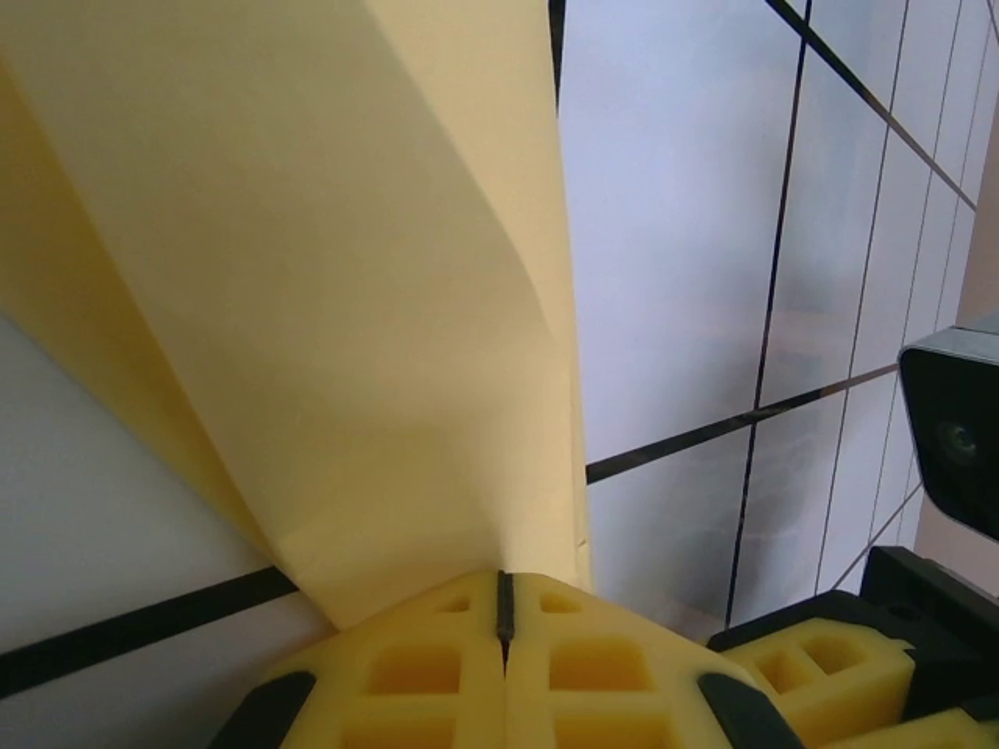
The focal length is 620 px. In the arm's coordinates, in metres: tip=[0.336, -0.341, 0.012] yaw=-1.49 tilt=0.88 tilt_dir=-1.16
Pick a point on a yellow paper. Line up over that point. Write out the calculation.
Yellow paper: at (317, 183)
Where the gripper would land: (488, 594)
Gap right in the picture ≈ -0.026 m
Gap up in the picture ≈ 0.059 m
Picture right, in the arm's axes = (cos(yaw), sin(yaw)) = (cos(-1.49), sin(-1.49)) = (0.081, -0.997)
Picture up, in the arm's axes = (-sin(yaw), cos(yaw)) = (0.997, 0.081)
Move = gap right · picture right + gap up · picture up = -0.026 · (0.081, -0.997) + 0.059 · (0.997, 0.081) = (0.057, 0.031) m
New position = tip + move = (0.336, -0.341) + (0.057, 0.031) = (0.393, -0.310) m
Length of the move = √(0.057² + 0.031²) = 0.065 m
Lined up to begin with (within 0.02 m)? 0.065 ≥ 0.02, so no
